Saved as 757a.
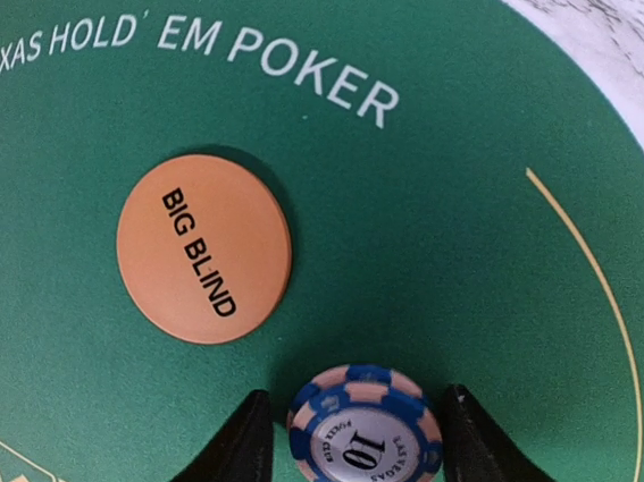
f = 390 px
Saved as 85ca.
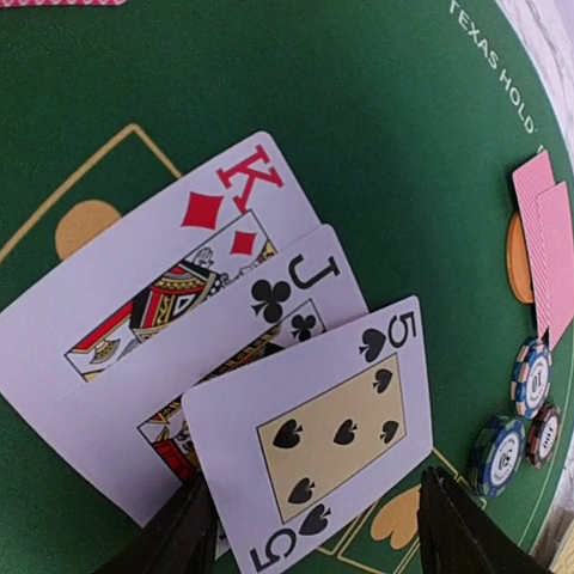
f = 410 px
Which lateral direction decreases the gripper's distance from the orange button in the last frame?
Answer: right
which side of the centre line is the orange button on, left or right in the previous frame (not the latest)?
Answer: left
